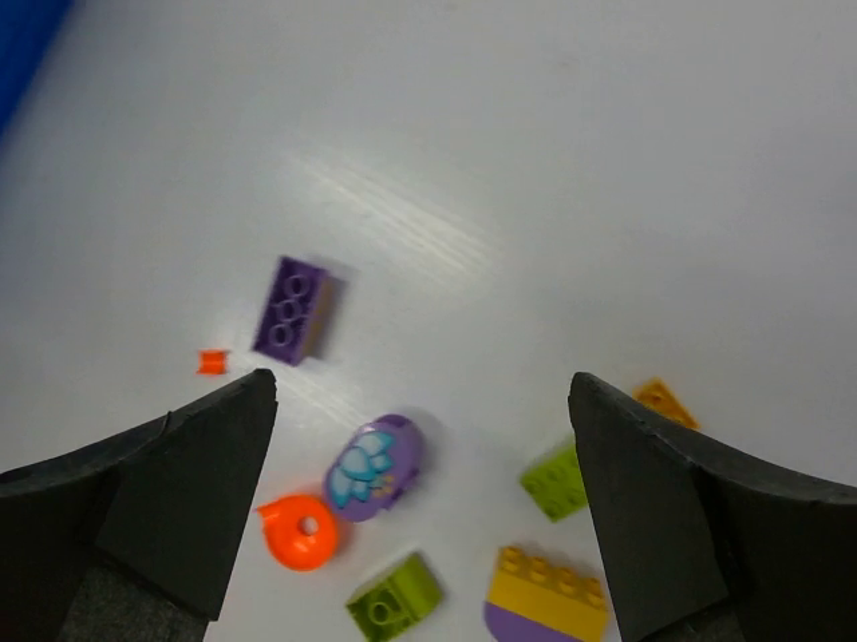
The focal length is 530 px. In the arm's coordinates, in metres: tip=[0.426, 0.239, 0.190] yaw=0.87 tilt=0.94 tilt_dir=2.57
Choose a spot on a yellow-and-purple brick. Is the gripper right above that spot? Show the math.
Yellow-and-purple brick: at (547, 595)
Where the gripper would land: (486, 363)
Gap right in the image: about 0.035 m
Gap up in the image: about -0.125 m
Image right, in the arm's axes = (cos(yaw), sin(yaw)) = (cos(0.87), sin(0.87)) = (0.645, 0.764)
Image up, in the arm's axes = (-sin(yaw), cos(yaw)) = (-0.764, 0.645)
Move = gap right * image right + gap up * image up = 0.035 * (0.645, 0.764) + (-0.125) * (-0.764, 0.645) = (0.118, -0.054) m
New position = tip + move = (0.426, 0.239) + (0.118, -0.054) = (0.544, 0.185) m
Distance to move = sqrt(0.118^2 + (-0.054)^2) = 0.130 m
Lined up (within 0.02 m)? 0.130 >= 0.02, so no
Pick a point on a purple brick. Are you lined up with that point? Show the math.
Purple brick: at (291, 309)
Where the gripper would land: (486, 363)
Gap right in the image: about -0.120 m
Gap up in the image: about 0.034 m
Image right, in the arm's axes = (cos(yaw), sin(yaw)) = (cos(0.87), sin(0.87)) = (0.645, 0.764)
Image up, in the arm's axes = (-sin(yaw), cos(yaw)) = (-0.764, 0.645)
Move = gap right * image right + gap up * image up = -0.120 * (0.645, 0.764) + 0.034 * (-0.764, 0.645) = (-0.103, -0.070) m
New position = tip + move = (0.426, 0.239) + (-0.103, -0.070) = (0.323, 0.169) m
Distance to move = sqrt((-0.103)^2 + (-0.070)^2) = 0.125 m
Lined up (within 0.02 m)? 0.125 >= 0.02, so no
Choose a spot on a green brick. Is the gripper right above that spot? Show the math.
Green brick: at (395, 599)
Where the gripper would land: (486, 363)
Gap right in the image: about -0.053 m
Gap up in the image: about -0.142 m
Image right, in the arm's axes = (cos(yaw), sin(yaw)) = (cos(0.87), sin(0.87)) = (0.645, 0.764)
Image up, in the arm's axes = (-sin(yaw), cos(yaw)) = (-0.764, 0.645)
Move = gap right * image right + gap up * image up = -0.053 * (0.645, 0.764) + (-0.142) * (-0.764, 0.645) = (0.074, -0.132) m
New position = tip + move = (0.426, 0.239) + (0.074, -0.132) = (0.500, 0.107) m
Distance to move = sqrt(0.074^2 + (-0.132)^2) = 0.151 m
Lined up (within 0.02 m)? 0.151 >= 0.02, so no
